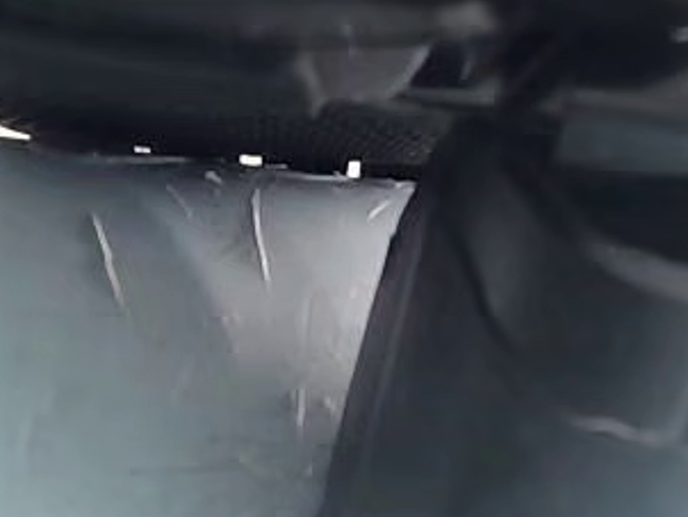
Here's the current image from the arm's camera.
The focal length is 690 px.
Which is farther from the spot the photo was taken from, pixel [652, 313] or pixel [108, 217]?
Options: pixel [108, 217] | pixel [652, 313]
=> pixel [108, 217]
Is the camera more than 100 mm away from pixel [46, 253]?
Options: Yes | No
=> No
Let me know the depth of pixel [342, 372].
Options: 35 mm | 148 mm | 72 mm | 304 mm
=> 72 mm
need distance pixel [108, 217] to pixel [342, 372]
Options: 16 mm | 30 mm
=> 30 mm
